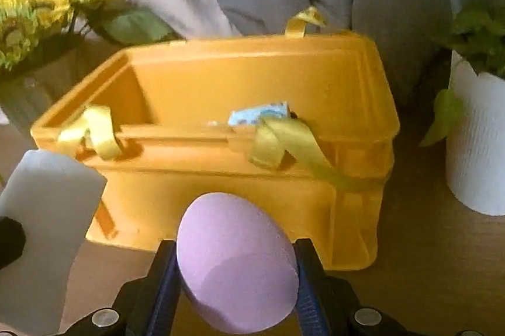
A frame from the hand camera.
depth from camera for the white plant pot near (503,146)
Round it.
Depth: 0.25 m.
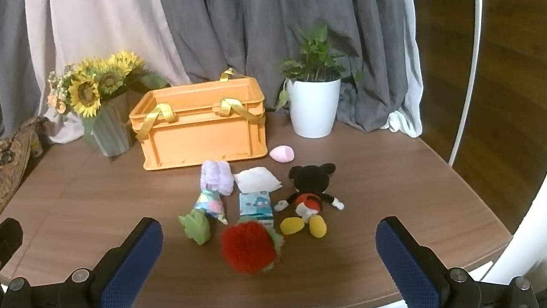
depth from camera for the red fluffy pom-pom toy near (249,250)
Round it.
Depth: 0.32 m.
